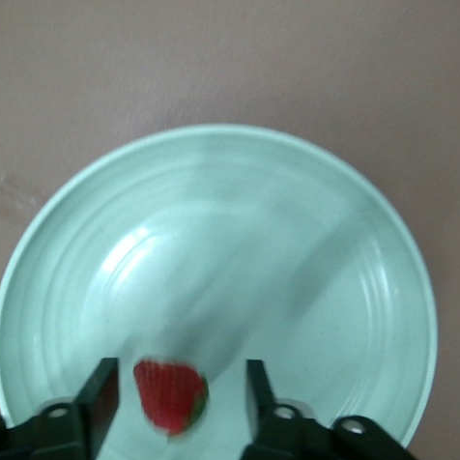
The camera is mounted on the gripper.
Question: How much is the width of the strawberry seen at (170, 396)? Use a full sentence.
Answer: The physical width of the strawberry seen at (170, 396) comes out to 0.029 m.

